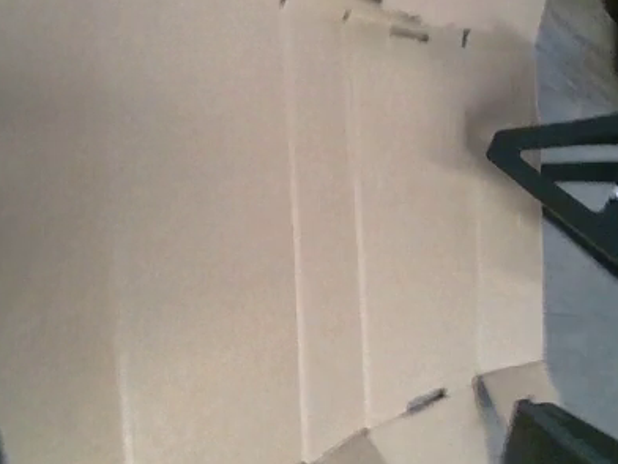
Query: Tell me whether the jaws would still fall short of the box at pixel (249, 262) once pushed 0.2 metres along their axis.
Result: no
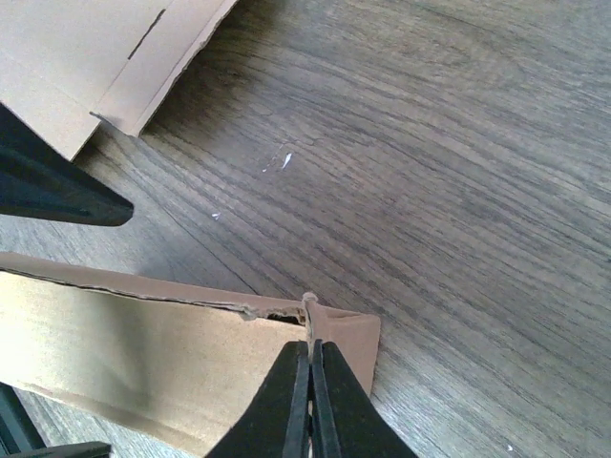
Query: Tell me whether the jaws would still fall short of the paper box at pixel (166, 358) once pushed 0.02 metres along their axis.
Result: yes
